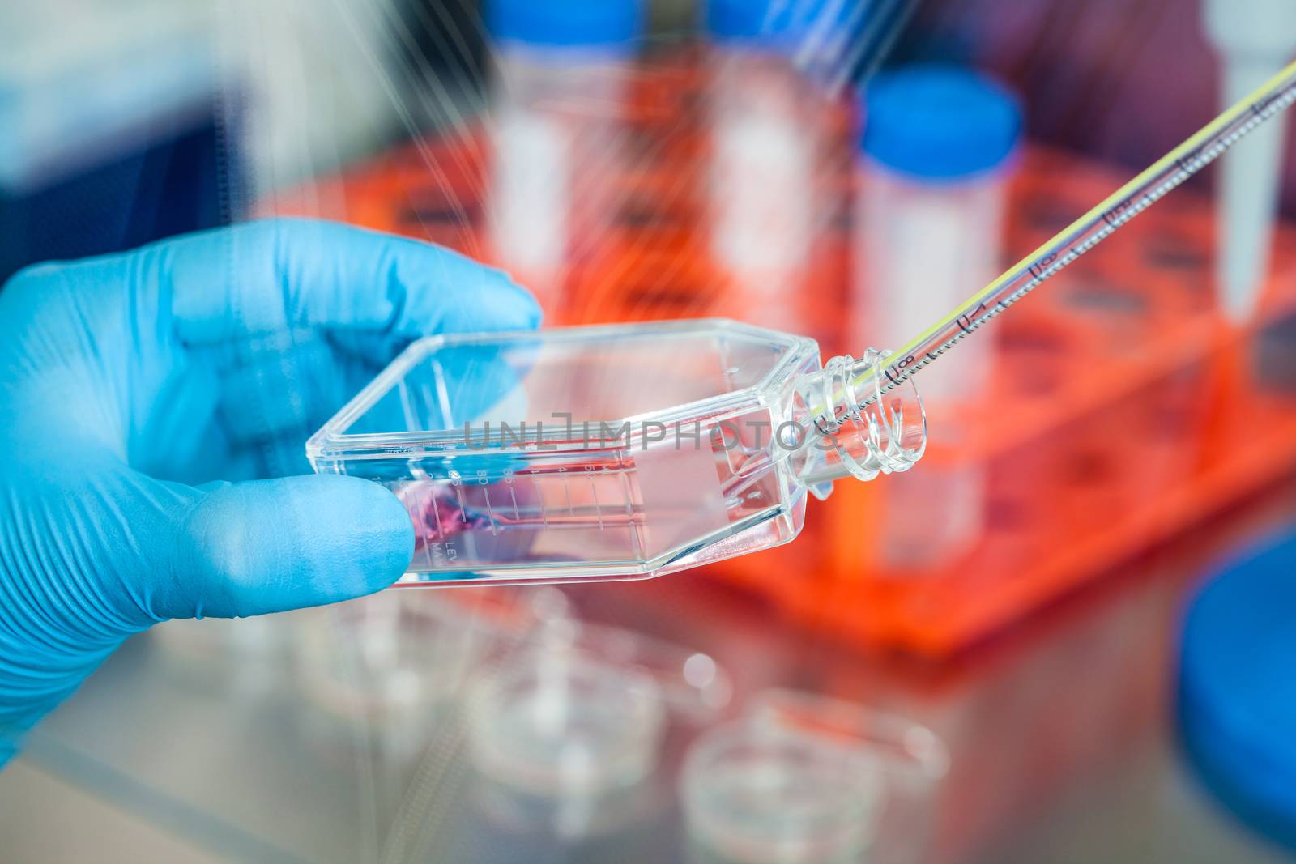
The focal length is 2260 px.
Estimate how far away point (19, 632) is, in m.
0.372
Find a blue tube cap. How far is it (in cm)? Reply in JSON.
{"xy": [940, 122], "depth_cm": 46.5}
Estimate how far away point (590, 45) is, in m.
0.505
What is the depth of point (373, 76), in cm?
48.4
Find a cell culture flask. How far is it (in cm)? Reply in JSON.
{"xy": [613, 444], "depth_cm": 34.7}
